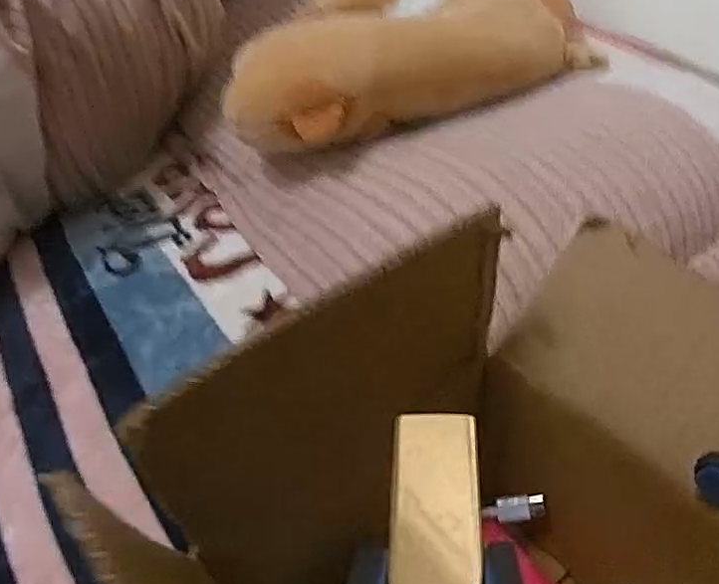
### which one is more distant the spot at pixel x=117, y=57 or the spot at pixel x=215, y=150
the spot at pixel x=215, y=150

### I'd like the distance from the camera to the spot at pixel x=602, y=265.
208mm

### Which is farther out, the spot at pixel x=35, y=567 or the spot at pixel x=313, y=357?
the spot at pixel x=35, y=567

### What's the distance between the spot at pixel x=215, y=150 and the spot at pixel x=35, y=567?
401mm

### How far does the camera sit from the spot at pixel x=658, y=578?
202mm

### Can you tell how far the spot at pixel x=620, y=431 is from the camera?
192mm

